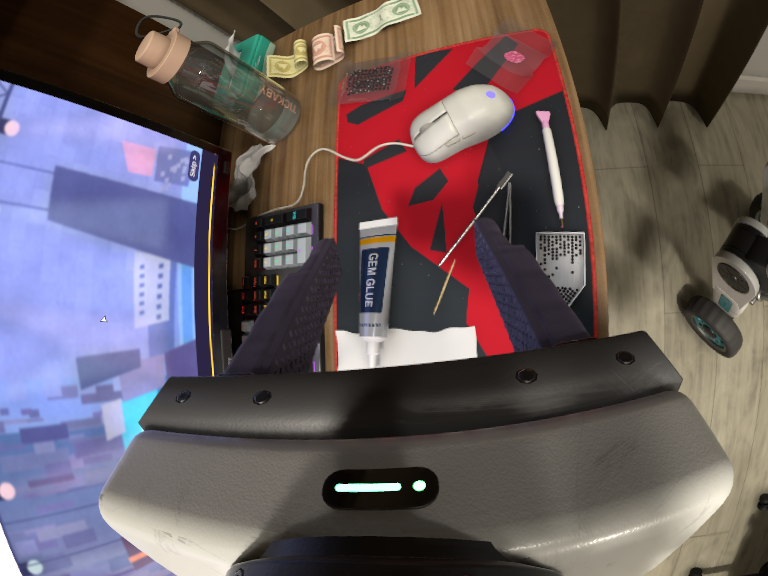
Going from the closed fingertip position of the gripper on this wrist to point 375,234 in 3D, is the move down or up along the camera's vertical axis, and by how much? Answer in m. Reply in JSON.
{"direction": "up", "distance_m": 0.038}

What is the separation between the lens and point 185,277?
0.34m

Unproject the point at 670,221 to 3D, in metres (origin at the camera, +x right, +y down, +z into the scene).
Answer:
(0.859, -0.199, 0.829)

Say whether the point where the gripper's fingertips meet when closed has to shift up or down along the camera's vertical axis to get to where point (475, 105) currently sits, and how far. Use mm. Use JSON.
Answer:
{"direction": "up", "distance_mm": 165}

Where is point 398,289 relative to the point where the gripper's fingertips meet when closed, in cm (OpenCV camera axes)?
(0.3, 2.5, 19.6)

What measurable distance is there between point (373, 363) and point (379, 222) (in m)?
0.16

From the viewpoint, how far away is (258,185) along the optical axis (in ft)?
1.73

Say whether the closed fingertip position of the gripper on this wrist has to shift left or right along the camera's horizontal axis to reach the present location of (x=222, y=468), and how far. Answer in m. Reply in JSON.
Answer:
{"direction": "left", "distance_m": 0.044}

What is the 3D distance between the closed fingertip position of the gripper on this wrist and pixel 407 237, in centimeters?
19.8

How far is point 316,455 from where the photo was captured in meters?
0.06

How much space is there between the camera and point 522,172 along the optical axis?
13.57 inches

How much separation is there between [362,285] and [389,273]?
3.3 centimetres

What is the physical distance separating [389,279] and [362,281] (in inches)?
1.22

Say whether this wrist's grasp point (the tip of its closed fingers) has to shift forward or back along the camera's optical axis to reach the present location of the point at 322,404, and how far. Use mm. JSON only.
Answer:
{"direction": "back", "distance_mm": 134}

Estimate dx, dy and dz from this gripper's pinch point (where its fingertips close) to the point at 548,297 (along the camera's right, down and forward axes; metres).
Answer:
(0.042, 0.027, -0.094)

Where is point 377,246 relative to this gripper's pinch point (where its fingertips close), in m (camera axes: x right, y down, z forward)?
(-0.020, -0.023, 0.198)

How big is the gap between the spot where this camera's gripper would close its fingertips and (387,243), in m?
0.20

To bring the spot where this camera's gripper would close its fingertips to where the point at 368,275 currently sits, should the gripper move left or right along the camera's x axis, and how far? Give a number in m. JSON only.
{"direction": "left", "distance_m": 0.030}

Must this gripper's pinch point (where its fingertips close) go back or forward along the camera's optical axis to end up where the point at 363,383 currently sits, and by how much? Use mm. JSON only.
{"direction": "back", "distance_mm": 130}

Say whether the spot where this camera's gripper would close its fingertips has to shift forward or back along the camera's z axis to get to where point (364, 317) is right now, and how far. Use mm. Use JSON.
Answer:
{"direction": "forward", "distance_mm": 180}
